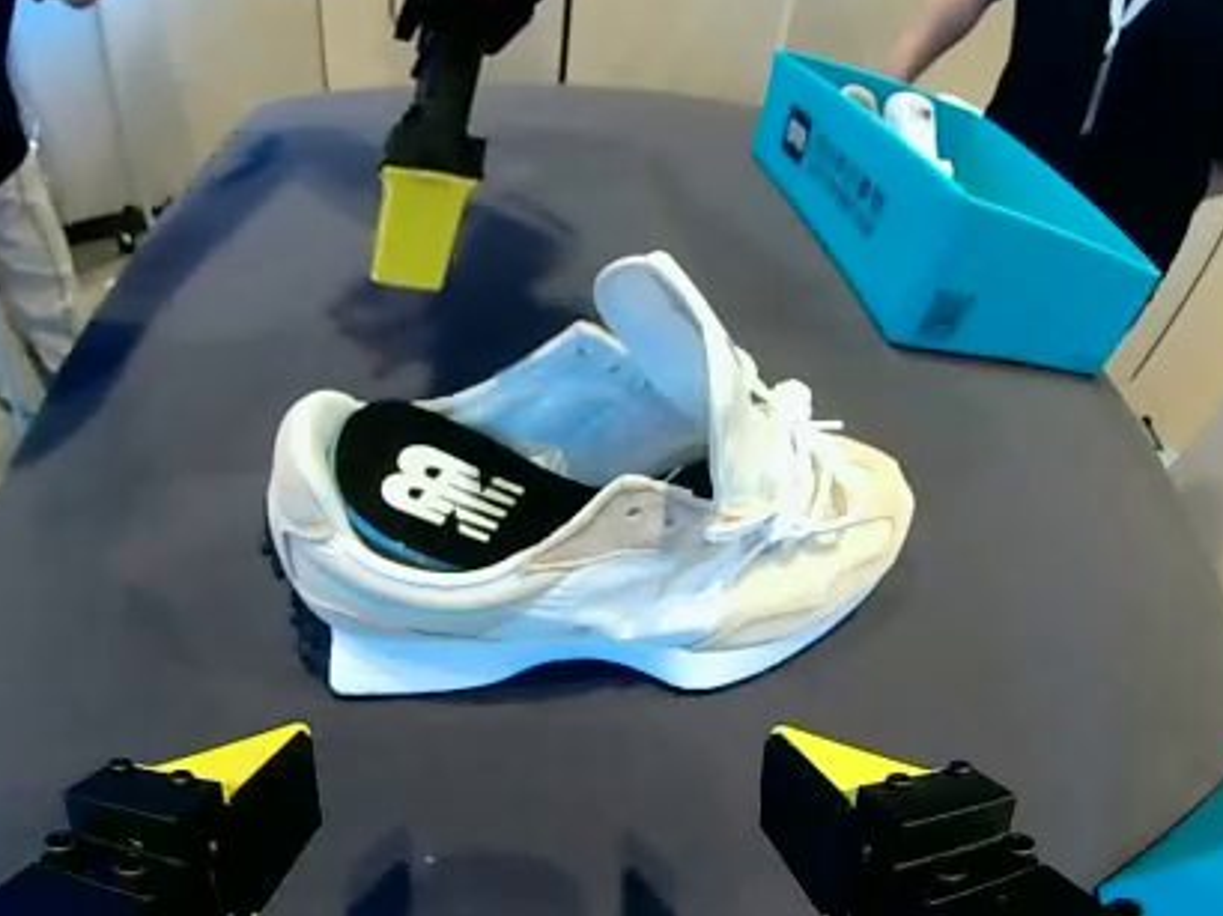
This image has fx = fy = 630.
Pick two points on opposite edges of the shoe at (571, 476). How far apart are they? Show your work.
Actual size ≈ 14.1 cm
Opposite edges: (522, 361), (659, 679)
Size in the image = √((659 − 522)² + (679 − 361)²) = 346 px
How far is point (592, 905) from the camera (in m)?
0.209
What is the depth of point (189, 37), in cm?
131.5
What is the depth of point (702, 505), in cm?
19.4
